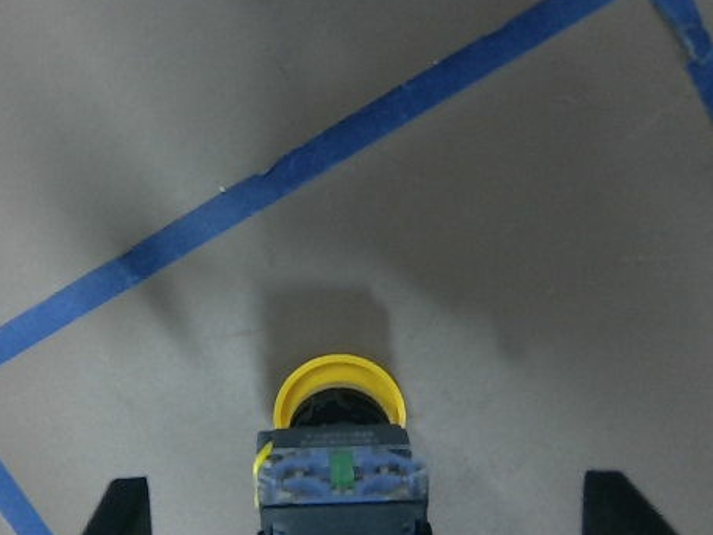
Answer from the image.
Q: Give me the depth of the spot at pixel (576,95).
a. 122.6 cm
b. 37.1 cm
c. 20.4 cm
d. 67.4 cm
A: c
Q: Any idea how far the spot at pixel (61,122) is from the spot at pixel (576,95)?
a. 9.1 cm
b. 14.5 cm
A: b
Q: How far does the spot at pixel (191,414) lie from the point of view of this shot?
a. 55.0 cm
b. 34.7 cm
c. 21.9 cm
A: c
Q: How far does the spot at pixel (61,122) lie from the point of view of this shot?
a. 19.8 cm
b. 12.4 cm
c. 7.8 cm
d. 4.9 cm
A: a
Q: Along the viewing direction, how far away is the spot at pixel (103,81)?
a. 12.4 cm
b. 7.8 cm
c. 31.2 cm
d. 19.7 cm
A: d
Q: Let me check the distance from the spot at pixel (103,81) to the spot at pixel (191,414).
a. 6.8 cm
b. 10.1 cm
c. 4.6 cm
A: b
